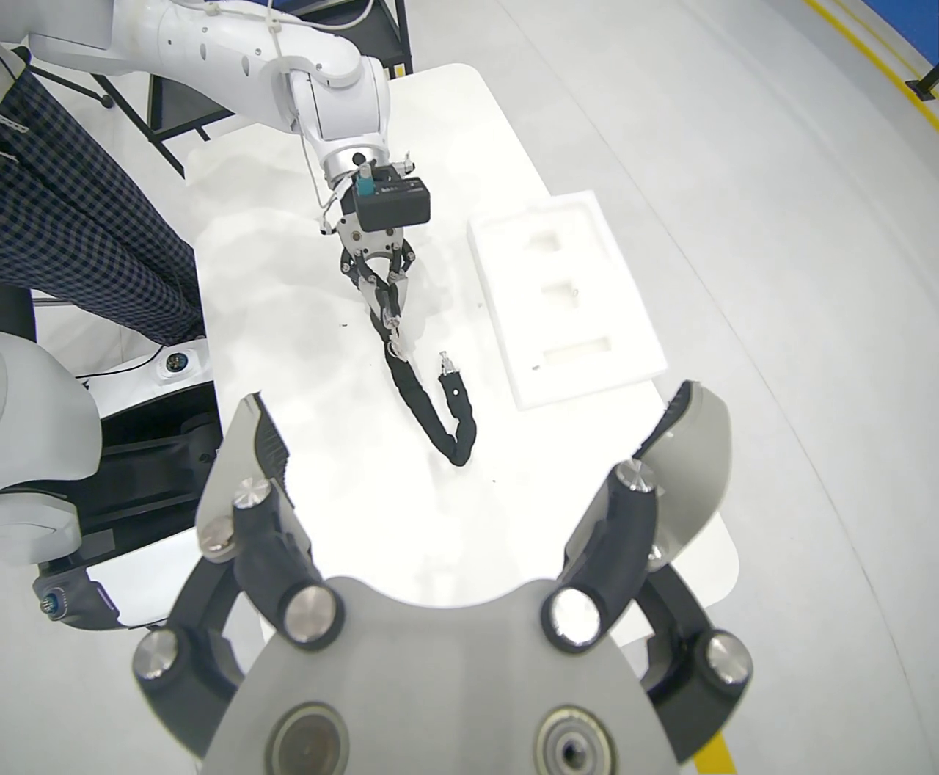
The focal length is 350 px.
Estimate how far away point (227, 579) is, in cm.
7.6
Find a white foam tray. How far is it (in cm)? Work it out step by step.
Position in the image: (572, 324)
Edges: (491, 317), (632, 277)
Span in the image = √((632 − 491)² + (317 − 277)²) = 147 px
True span ≈ 22.1 cm
Distance = focal length × true span ÷ span in the image = 350 × 22.1 ÷ 147 = 52.6 cm
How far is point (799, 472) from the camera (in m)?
1.007
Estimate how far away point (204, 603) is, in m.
0.073
